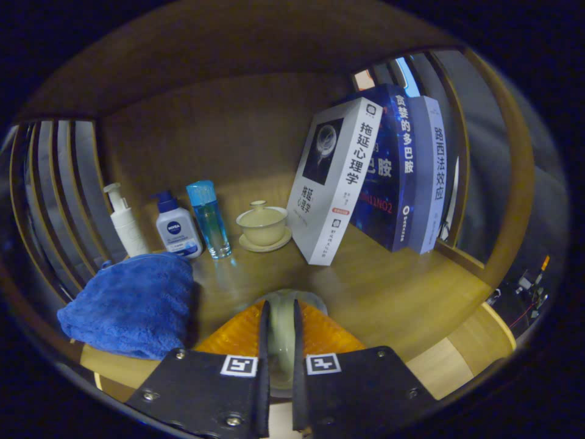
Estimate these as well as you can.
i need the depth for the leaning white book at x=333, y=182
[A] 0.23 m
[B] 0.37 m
[A]
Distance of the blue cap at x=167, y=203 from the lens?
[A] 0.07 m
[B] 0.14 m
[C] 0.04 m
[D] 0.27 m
[D]
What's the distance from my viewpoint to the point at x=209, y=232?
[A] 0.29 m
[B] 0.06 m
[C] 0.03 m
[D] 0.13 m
[A]
